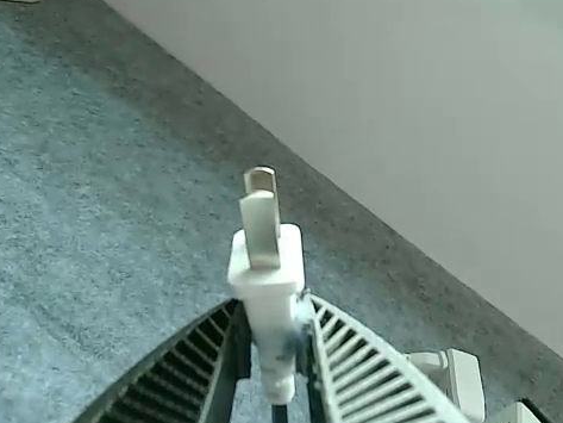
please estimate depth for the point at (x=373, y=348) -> 0.106m
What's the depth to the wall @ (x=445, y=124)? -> 0.420m
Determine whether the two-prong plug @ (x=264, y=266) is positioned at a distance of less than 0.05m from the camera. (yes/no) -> no
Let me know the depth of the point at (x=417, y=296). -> 0.410m
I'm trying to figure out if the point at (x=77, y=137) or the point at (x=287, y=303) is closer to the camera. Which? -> the point at (x=287, y=303)
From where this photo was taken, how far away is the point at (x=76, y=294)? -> 0.250m
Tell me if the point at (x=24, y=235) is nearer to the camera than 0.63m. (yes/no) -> yes
